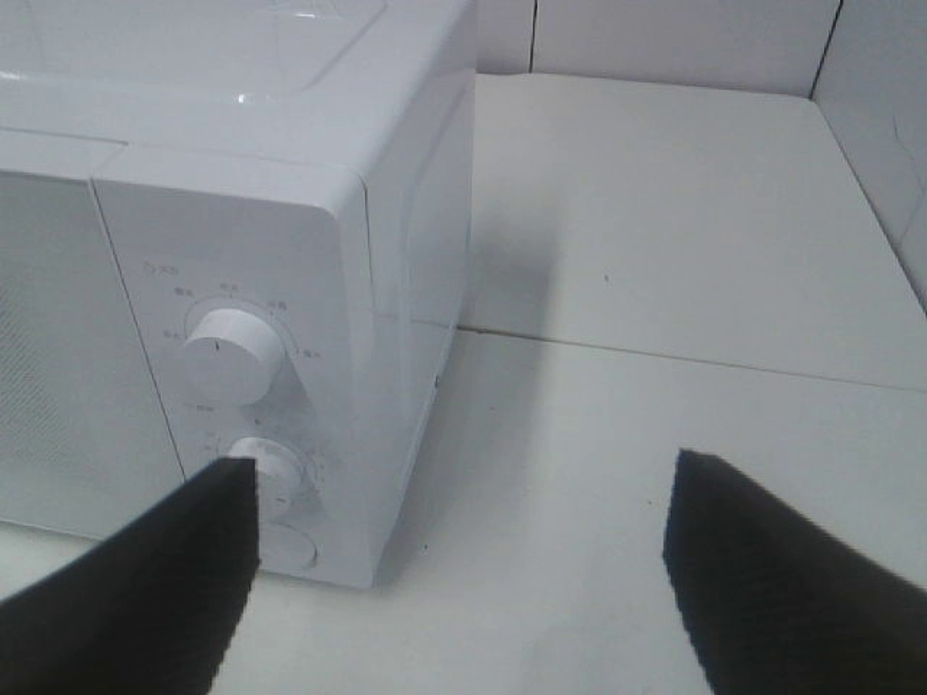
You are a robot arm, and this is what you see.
Give the distance from the end effector fingertips to the round button @ 233,354.
[A] 8.9 centimeters
[B] 18.3 centimeters
[C] 4.3 centimeters
B
How far does the arm still need to advance before the fingertips are even with the microwave @ 236,174?
[A] 10.9 centimeters
[B] 17.0 centimeters
B
Which way is the microwave @ 236,174 from the gripper, left or right?
[A] left
[B] right
A
From the hand camera, give the microwave @ 236,174's vertical offset from the gripper centerline.
[A] 2.7 centimeters down
[B] 2.7 centimeters up
B
